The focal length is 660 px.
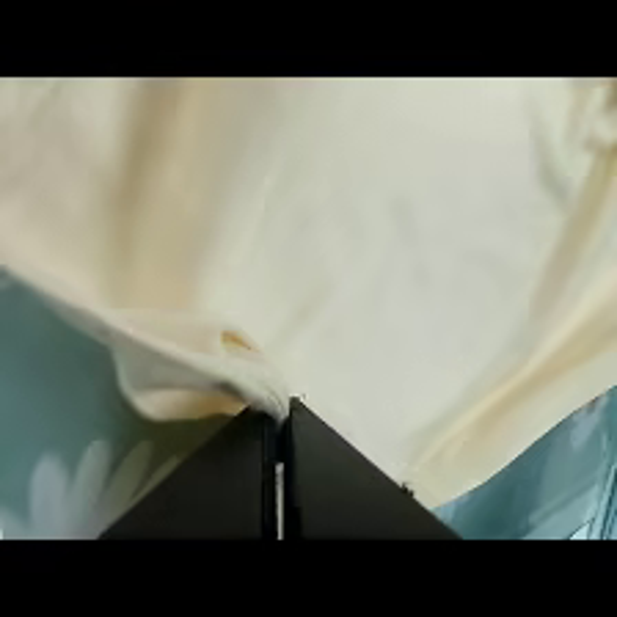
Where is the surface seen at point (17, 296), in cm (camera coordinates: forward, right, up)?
(20.1, -8.2, 0.7)

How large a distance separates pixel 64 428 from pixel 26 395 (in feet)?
0.07

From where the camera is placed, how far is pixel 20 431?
0.21m

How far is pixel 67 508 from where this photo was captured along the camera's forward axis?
0.781 ft

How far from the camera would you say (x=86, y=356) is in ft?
0.74

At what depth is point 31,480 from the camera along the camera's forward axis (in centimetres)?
22.4

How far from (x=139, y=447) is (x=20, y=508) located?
4.7cm

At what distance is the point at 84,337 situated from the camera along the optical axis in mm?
222

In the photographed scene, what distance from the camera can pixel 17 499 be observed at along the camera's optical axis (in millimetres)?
222

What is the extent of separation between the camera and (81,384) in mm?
227

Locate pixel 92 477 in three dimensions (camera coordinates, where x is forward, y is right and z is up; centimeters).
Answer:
(24.2, -7.1, -5.8)

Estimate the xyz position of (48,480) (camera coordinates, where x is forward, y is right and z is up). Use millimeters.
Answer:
(229, -83, -56)

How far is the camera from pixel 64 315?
8.44 inches

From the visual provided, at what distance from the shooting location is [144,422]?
0.25 metres
